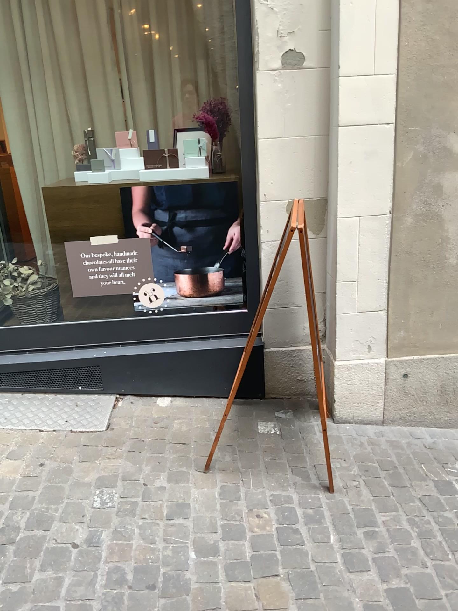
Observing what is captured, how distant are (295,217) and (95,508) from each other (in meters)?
1.41

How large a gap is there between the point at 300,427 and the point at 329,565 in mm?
841

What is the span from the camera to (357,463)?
2391 millimetres

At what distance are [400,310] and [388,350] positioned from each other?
22 centimetres

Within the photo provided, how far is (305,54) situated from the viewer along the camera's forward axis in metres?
2.31

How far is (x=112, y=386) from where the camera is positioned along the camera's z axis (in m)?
2.78

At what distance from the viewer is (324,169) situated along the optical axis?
2.47 m

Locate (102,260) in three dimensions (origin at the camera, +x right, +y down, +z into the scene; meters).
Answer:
(-0.65, -0.20, 2.64)

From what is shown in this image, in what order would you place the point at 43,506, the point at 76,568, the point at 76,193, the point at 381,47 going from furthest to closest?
the point at 76,193 → the point at 381,47 → the point at 43,506 → the point at 76,568

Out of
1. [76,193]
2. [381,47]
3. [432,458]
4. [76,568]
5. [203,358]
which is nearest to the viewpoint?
[76,568]

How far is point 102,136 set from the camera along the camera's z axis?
10.1 ft

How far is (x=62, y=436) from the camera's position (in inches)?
95.4

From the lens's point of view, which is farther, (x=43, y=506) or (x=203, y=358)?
(x=203, y=358)

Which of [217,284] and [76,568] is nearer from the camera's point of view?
[76,568]

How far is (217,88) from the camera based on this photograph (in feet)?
9.36

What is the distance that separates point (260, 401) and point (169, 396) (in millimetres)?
507

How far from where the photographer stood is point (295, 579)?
1.77 metres

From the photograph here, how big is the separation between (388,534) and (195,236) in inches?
63.5

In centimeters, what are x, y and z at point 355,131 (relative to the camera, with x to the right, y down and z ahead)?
(57, -75, 227)

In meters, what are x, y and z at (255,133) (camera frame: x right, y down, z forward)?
(0.13, -0.79, 2.42)

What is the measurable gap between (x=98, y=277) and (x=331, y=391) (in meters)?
1.36

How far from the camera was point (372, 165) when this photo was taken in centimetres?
232
